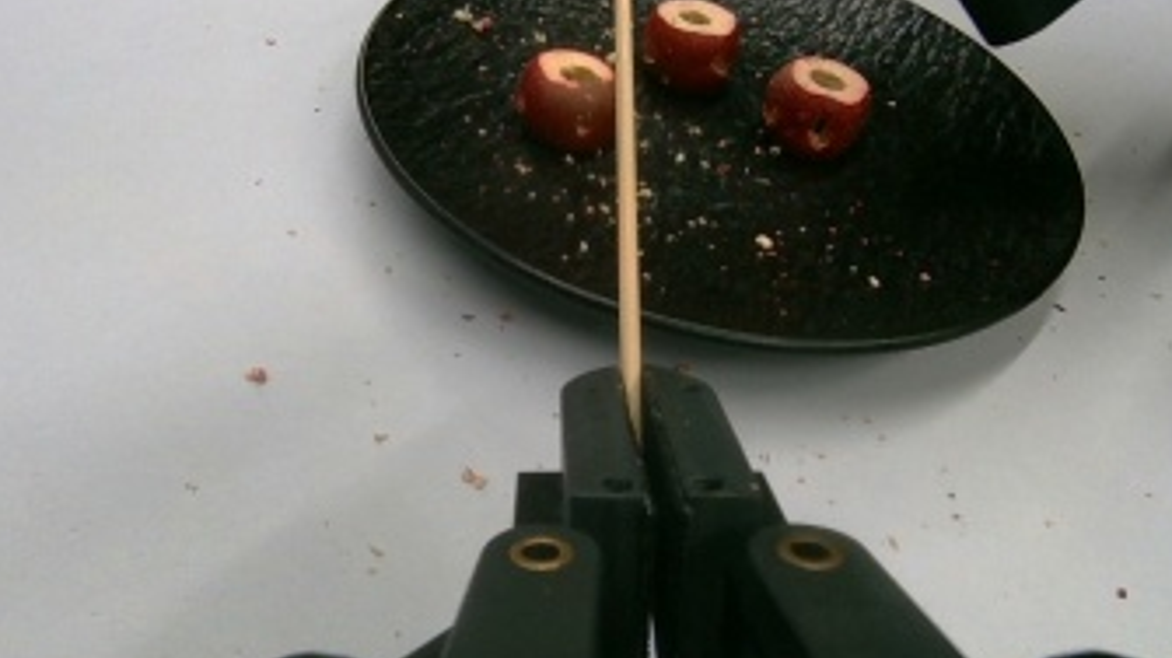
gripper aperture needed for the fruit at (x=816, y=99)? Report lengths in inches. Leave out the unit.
1.1
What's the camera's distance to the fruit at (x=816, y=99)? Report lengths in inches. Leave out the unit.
8.4
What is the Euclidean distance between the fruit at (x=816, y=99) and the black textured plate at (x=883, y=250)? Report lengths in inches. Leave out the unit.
1.9
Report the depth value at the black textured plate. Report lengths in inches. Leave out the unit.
7.8
